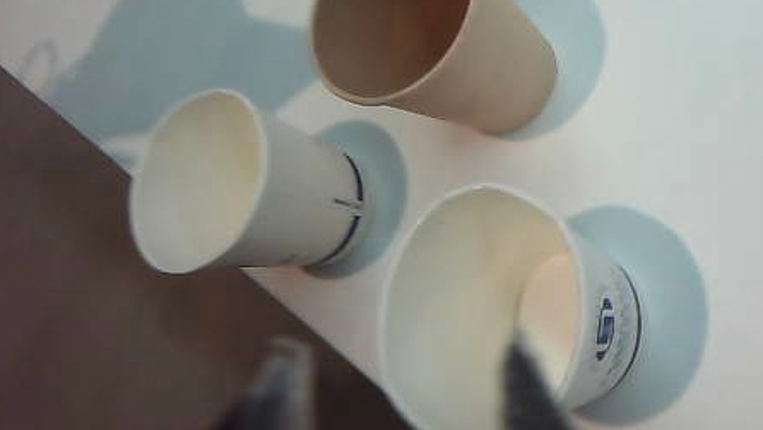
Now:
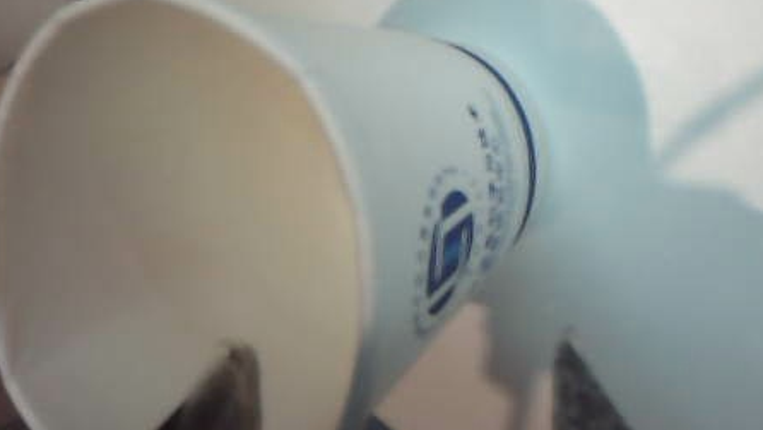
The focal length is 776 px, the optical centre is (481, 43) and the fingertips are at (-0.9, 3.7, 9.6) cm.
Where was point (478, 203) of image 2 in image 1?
[616, 314]
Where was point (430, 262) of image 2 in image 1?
[598, 327]
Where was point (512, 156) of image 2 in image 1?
[630, 304]
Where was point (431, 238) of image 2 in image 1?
[599, 314]
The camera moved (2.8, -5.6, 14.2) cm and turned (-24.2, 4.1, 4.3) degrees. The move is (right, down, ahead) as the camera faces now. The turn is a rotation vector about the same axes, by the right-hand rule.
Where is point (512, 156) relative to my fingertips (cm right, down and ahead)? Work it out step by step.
In image 1: (630, 304)
Lens distortion: small
With the camera's turn undone = (630, 304) rotated by (24.2, -4.1, -4.3) degrees = (573, -43)
Disparity in y = -43 - 156 = -199 px
Pixels from centre = -43 - 43 = -86 px
Depth = (focal length · move down - pixels from centre · move ahead) / disparity = (776 · (-5.6) - (-86) · 14.2) / (-199) = (-4345.6 - (-1221.2)) / (-199) = -3124.4 / (-199) = 15.7 cm
Right of the camera = (x - centre x) · depth / focal length = (512 - 481) · 15.7 / 776 = 0.6 cm
Down from the camera = (y - centre y) · depth / focal length = (156 - 43) · 15.7 / 776 = 2.3 cm
Offset = (right, down, depth) - fingertips = (0.6, 2.3, 15.7) - (-0.9, 3.7, 9.6) = (1.5, -1.4, 6.1) cm
Between the fingers? no
